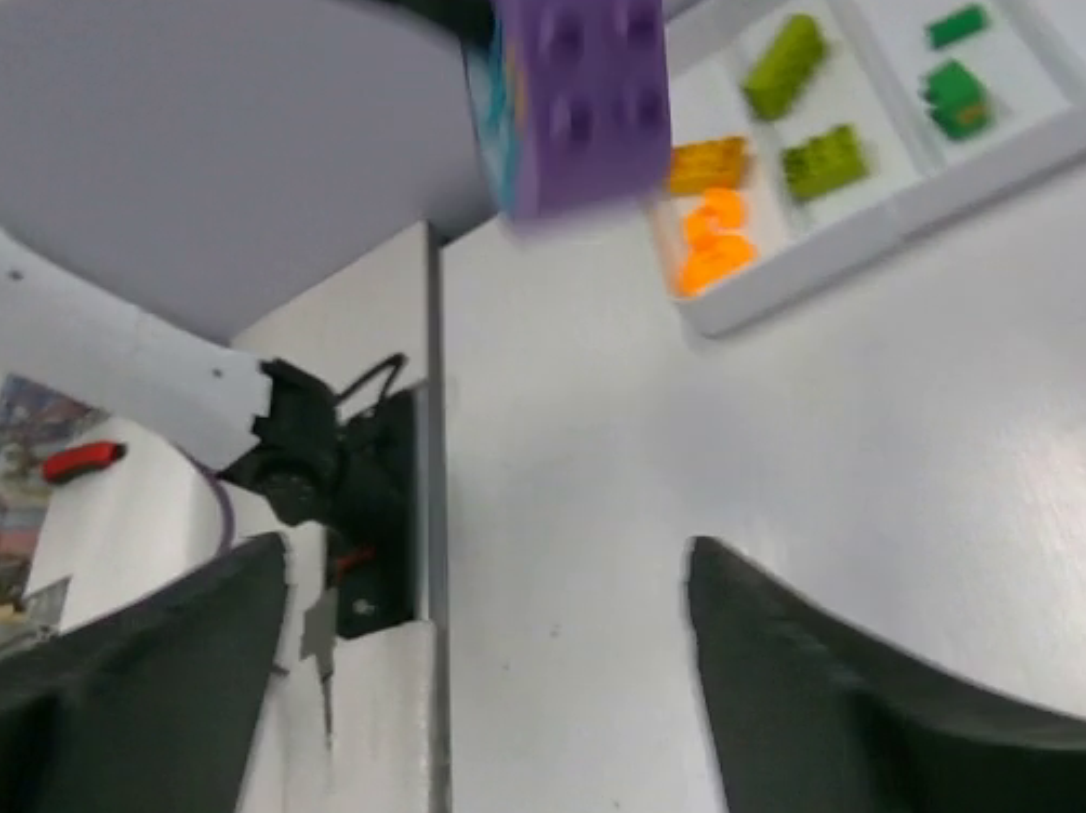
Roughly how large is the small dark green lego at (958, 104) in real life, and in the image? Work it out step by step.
True size ≈ 4.2 cm
Endpoints: (937, 70), (976, 133)
Size in pixels = √((976 - 937)² + (133 - 70)²) = 74 px
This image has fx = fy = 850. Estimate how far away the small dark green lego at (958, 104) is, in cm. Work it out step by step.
Distance = focal length · true size / size in pixels = 850 · 4.2 / 74 = 48.2 cm
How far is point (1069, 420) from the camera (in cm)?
39.9
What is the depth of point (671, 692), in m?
0.458
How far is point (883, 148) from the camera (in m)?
0.525
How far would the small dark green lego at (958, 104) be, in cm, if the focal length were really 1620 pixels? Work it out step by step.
Distance = focal length · true size / size in pixels = 1620 · 4.2 / 74 = 91.9 cm
